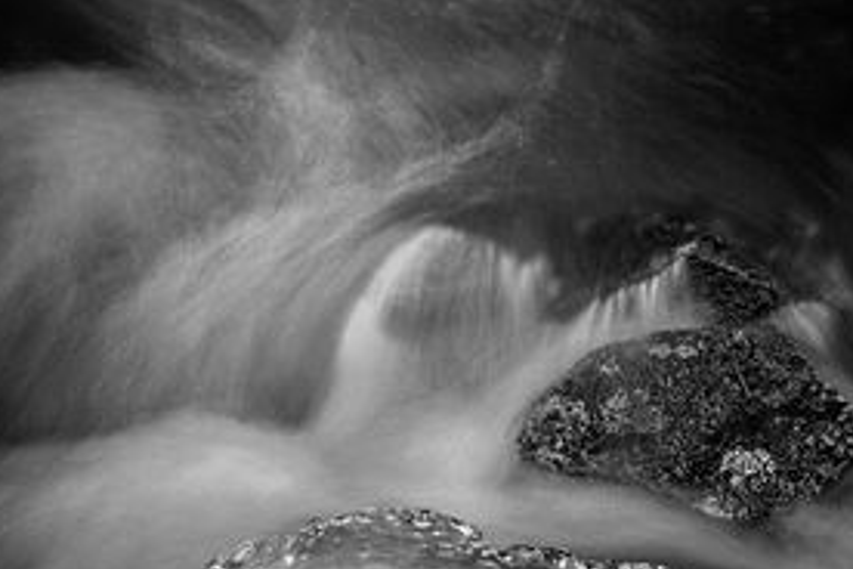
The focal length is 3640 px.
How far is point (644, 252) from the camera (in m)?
3.308
